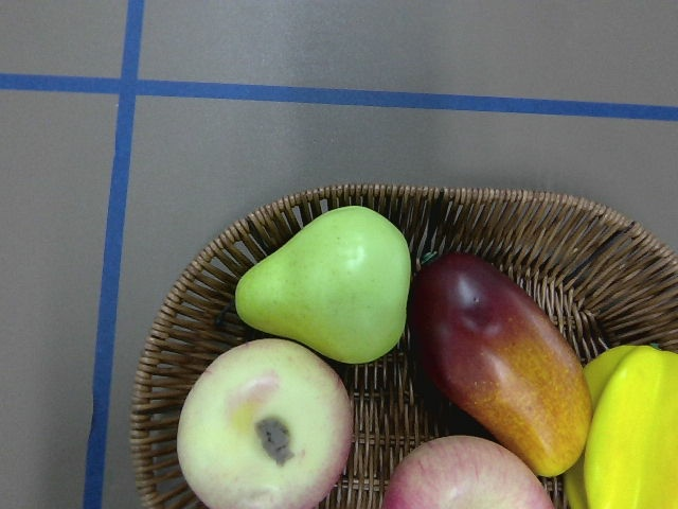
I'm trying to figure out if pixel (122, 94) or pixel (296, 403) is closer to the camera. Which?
Pixel (296, 403)
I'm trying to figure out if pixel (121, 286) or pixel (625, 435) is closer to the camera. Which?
Pixel (625, 435)
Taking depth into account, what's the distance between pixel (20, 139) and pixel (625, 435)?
0.362 m
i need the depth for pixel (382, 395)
0.273 m
